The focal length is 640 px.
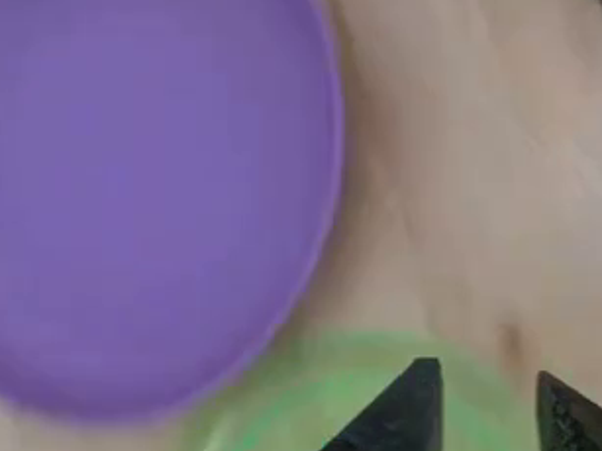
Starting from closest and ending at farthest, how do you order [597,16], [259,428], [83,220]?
1. [597,16]
2. [259,428]
3. [83,220]

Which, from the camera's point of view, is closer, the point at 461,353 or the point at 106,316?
the point at 461,353

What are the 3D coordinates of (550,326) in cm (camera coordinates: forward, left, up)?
(18.8, -7.8, -3.1)

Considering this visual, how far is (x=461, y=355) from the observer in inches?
7.87

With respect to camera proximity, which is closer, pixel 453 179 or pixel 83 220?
pixel 453 179

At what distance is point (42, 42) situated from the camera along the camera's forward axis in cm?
28.3

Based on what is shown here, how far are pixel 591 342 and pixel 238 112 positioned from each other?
145 millimetres

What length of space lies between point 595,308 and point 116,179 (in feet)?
0.60

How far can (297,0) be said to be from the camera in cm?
21.7

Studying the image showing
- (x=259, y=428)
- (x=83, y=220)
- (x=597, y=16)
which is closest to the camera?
(x=597, y=16)

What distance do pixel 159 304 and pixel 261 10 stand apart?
0.364 feet

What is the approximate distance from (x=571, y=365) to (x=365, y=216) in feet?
0.28

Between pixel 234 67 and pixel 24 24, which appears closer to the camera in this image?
pixel 234 67

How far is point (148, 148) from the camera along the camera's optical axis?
0.26 meters

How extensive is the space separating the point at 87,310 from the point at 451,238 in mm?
144

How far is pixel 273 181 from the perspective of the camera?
22.6cm

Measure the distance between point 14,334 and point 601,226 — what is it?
0.22 m

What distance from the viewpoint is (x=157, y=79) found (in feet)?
0.85

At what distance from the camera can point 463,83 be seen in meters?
0.21

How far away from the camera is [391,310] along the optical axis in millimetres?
212

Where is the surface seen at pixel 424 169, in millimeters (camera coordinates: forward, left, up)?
(212, -42, 19)

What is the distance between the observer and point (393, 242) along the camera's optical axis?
215mm

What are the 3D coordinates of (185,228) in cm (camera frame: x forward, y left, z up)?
(24.5, 4.1, -0.2)
